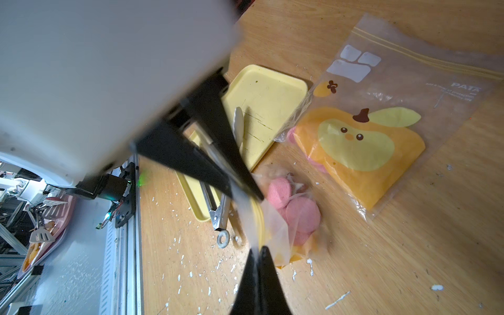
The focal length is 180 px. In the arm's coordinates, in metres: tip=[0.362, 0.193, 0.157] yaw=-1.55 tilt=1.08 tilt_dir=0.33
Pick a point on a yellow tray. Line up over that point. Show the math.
Yellow tray: at (267, 90)
Spot straight below the gripper: (317, 263)
Offset right in the picture ≈ -0.055 m
Offset up in the picture ≈ 0.298 m
Picture right, in the arm's axes = (cos(yaw), sin(yaw)) = (cos(-1.55), sin(-1.55)) = (0.021, -1.000)
Picture up, in the arm's axes = (-sin(yaw), cos(yaw)) = (1.000, 0.021)
Move = offset right × picture right + offset up × picture up = -0.055 × (0.021, -1.000) + 0.298 × (1.000, 0.021) = (0.297, 0.061) m
New position = tip + move = (0.362, 0.193) + (0.297, 0.061) = (0.659, 0.254) m
Distance to move = √(0.297² + 0.061²) = 0.303 m
Lined up already (within 0.02 m)? 0.303 ≥ 0.02, so no
